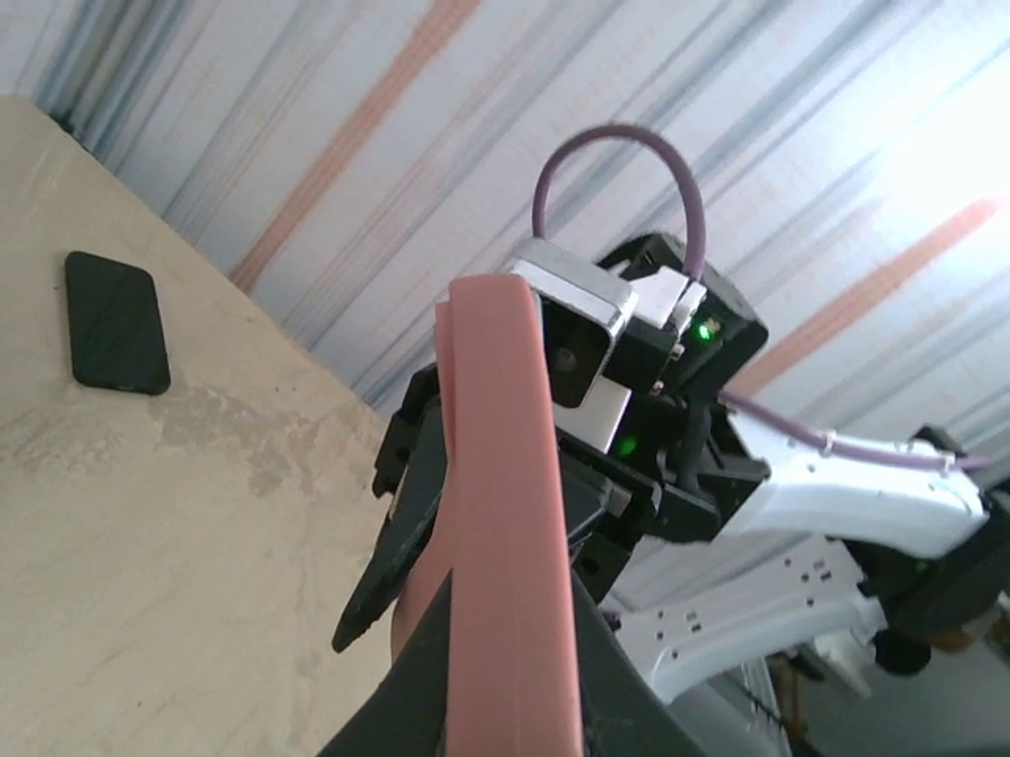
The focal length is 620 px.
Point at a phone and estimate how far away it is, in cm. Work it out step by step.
Position in the image: (114, 316)
Endpoints: (70, 326), (160, 320)
Apparent size = √((160 − 70)² + (326 − 320)²) = 90 px
True size ≈ 7.4 cm
Distance = focal length × true size ÷ apparent size = 620 × 7.4 ÷ 90 = 51.0 cm
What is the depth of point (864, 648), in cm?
128.5
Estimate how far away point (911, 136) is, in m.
0.61
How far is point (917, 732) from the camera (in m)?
2.56
